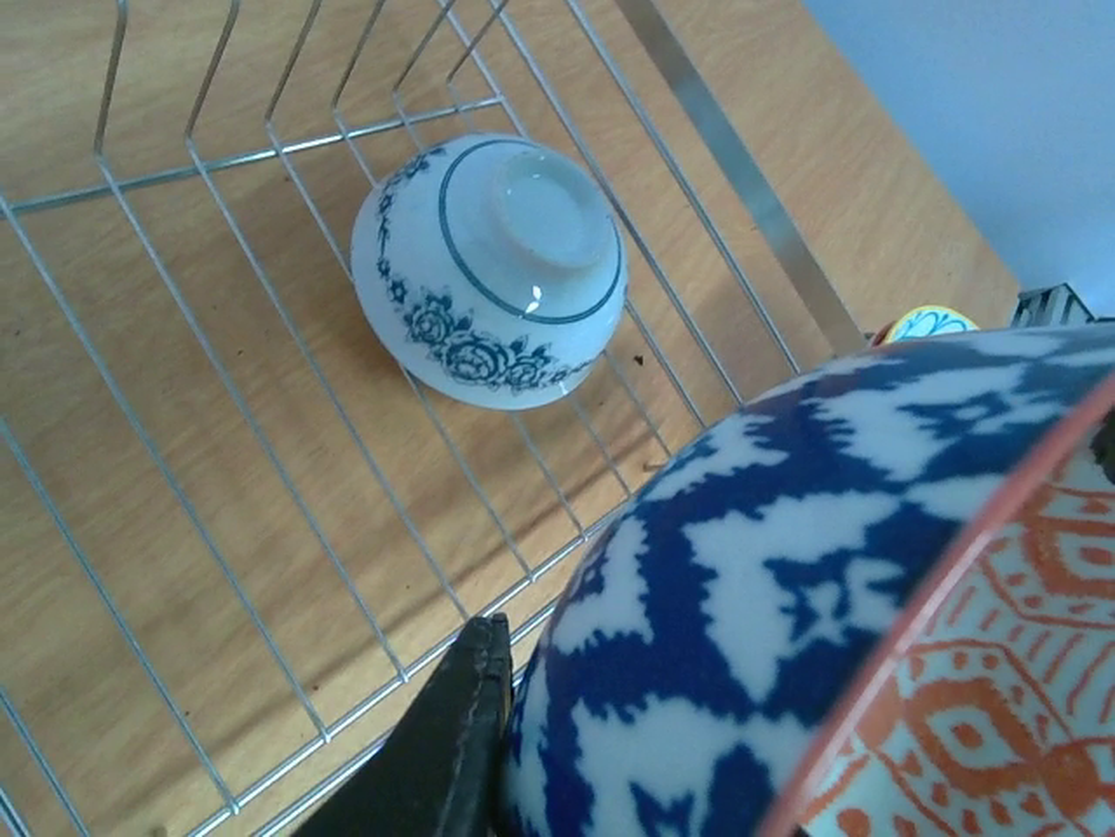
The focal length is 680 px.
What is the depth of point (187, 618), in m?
0.23
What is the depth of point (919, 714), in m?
0.12
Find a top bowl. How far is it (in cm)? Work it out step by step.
Position in the image: (490, 260)
Endpoints: (440, 144), (544, 403)
Size in the image = √((544 − 440)² + (403 − 144)²) = 279 px
Physical size ≈ 10.6 cm
Depth = focal length × physical size ÷ size in the image = 680 × 10.6 ÷ 279 = 25.8 cm
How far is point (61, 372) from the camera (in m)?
0.23
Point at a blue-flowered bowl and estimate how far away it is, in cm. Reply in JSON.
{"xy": [722, 614], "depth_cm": 5.2}
